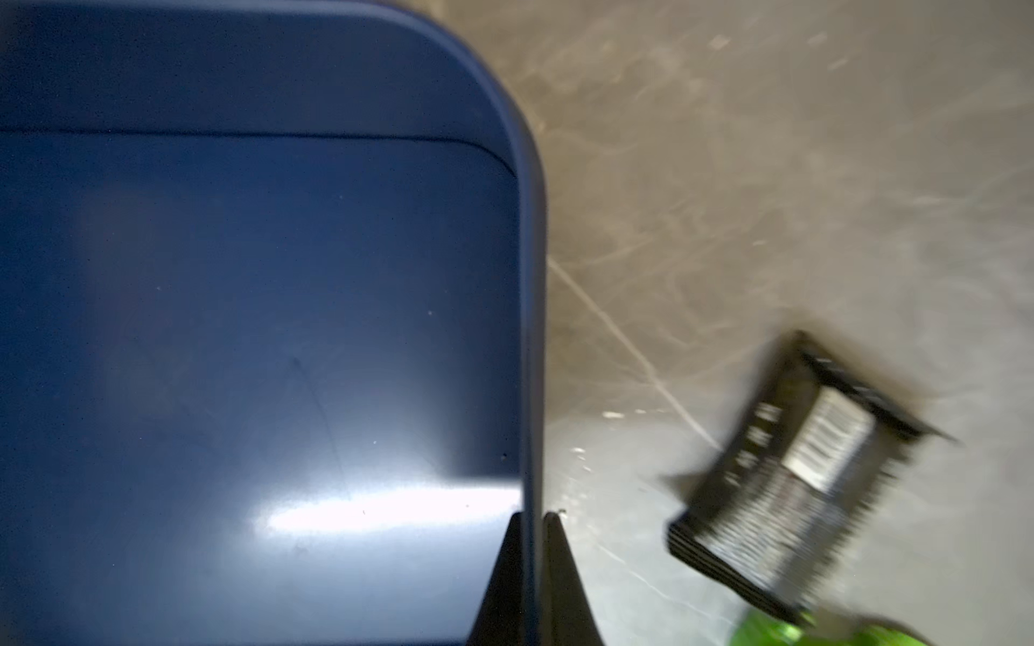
Work out how far the dark blue storage box near (274, 200) is from the camera's viewpoint. Measure in mm. Answer in JSON.

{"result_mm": 118}

depth of the black packet near (824, 440)
Measure in mm. Answer in JSON.

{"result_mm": 111}

What is the maximum extent of the black packet near (824, 440)? Measure in mm. Answer in JSON.

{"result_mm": 74}

